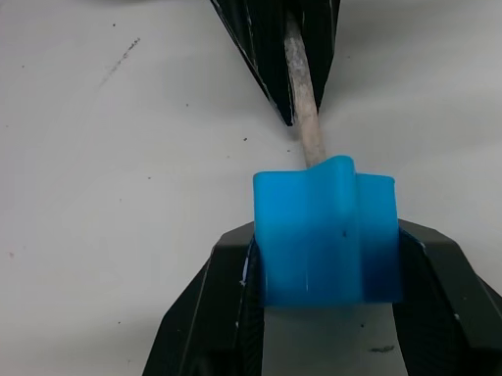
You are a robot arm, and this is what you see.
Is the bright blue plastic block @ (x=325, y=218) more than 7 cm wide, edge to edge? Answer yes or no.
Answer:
no
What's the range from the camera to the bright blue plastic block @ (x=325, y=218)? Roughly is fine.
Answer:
8 cm
